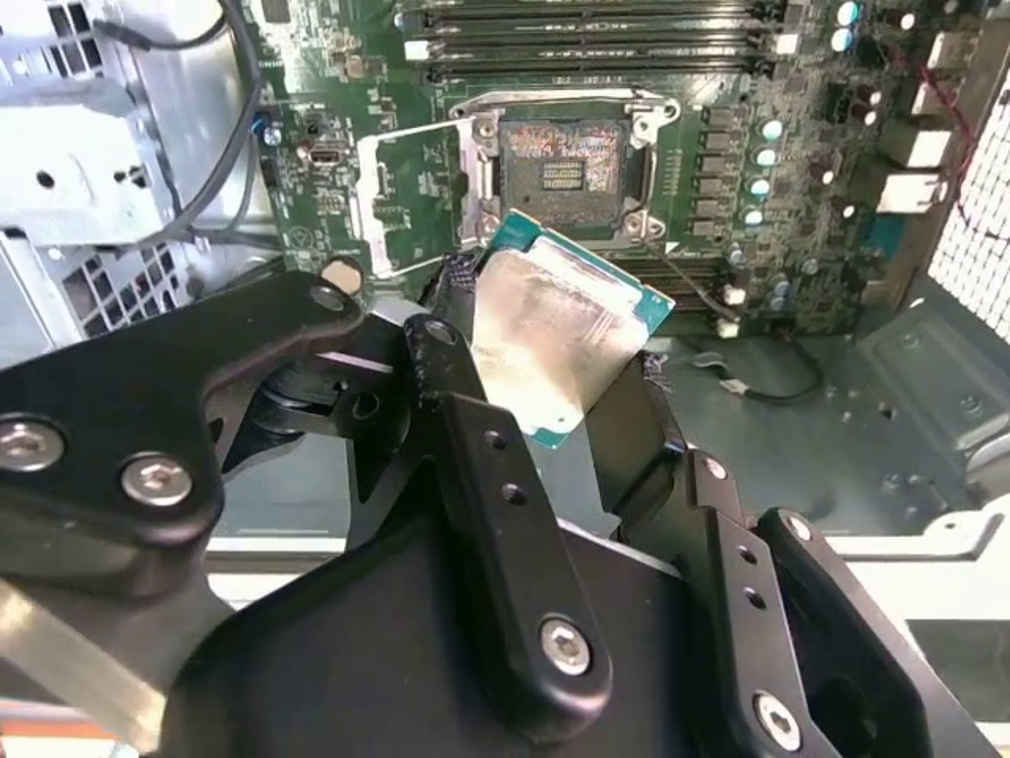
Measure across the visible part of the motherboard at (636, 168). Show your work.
Real span ~ 30.4 cm
Edge pixels: (262, 168), (949, 168)
Apparent span = 949 - 262 = 687 px
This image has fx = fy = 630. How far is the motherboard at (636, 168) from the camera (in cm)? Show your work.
Distance from the camera = focal length * real span / apparent span = 630 * 30.4 / 687 = 27.9 cm
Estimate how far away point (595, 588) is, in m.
0.080
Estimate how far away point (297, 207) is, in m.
0.307
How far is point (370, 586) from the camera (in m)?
0.065
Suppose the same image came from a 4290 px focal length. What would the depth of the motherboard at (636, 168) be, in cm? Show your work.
Distance from the camera = focal length * real span / apparent span = 4290 * 30.4 / 687 = 189.8 cm
